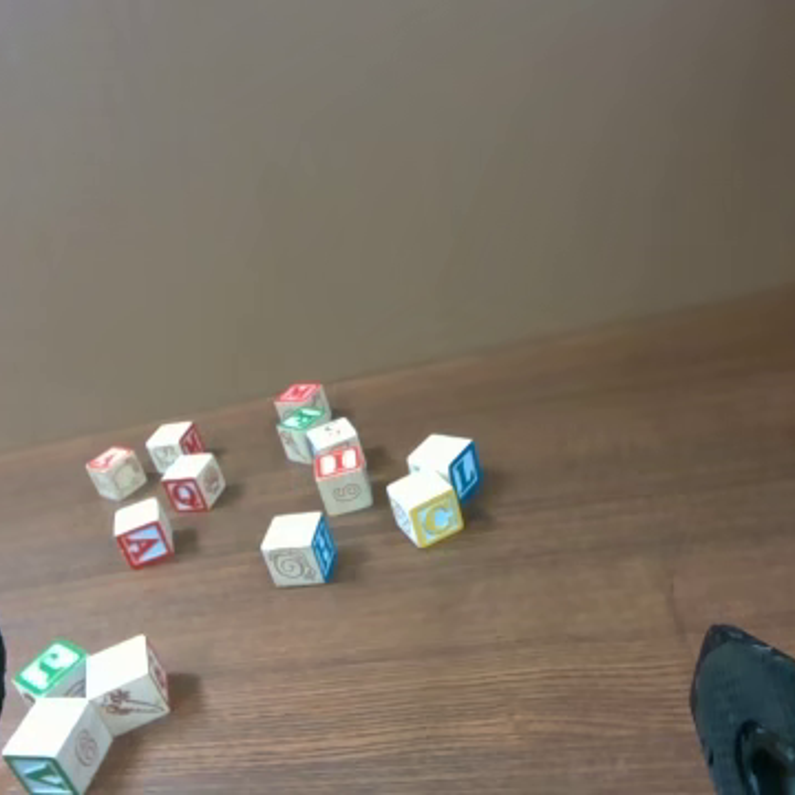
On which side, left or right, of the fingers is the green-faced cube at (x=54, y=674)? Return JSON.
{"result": "left"}
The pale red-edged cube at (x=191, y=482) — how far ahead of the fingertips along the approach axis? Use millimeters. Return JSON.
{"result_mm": 358}
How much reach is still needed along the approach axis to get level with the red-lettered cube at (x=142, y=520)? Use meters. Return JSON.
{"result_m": 0.312}
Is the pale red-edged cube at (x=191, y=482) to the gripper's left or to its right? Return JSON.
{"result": "left"}
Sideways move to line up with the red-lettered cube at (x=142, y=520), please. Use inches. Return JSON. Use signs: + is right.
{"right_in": -5.3}
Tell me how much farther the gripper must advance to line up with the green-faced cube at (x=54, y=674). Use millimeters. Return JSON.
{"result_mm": 188}
